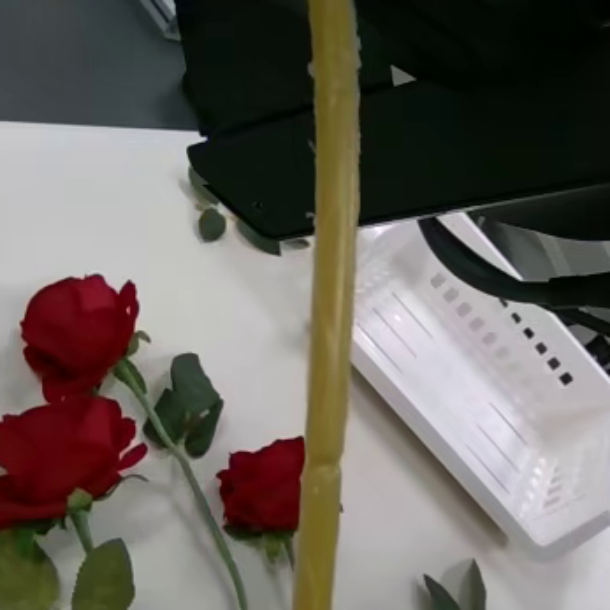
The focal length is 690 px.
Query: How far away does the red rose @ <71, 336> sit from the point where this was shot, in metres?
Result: In camera coordinates, the red rose @ <71, 336> has a depth of 0.435 metres.
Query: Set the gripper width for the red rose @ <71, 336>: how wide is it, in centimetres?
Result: The red rose @ <71, 336> is approximately 7.2 centimetres in width.
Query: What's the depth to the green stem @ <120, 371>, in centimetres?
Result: The range from the camera to the green stem @ <120, 371> is 47.3 centimetres.
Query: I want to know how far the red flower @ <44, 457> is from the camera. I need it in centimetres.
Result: The red flower @ <44, 457> lies at roughly 36.8 centimetres from the camera.
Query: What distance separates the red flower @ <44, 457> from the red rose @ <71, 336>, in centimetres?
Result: Measured point to point, the red flower @ <44, 457> and the red rose @ <71, 336> are 9.5 centimetres apart.
